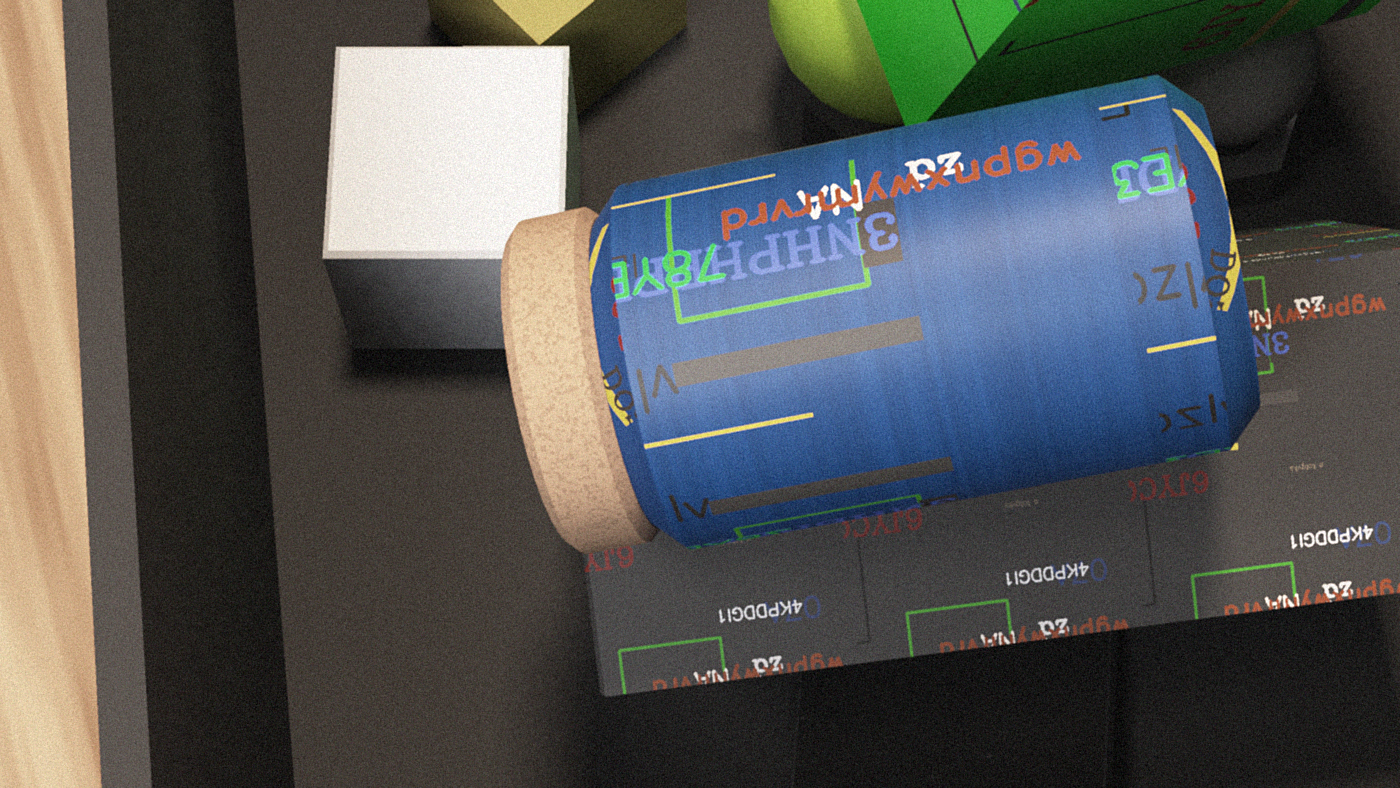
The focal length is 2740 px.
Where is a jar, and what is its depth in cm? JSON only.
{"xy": [883, 322], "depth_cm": 43.2}
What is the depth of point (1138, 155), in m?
0.431
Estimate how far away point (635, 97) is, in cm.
65.1
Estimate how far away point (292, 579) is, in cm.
60.7
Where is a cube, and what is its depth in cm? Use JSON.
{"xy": [441, 184], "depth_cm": 58.6}
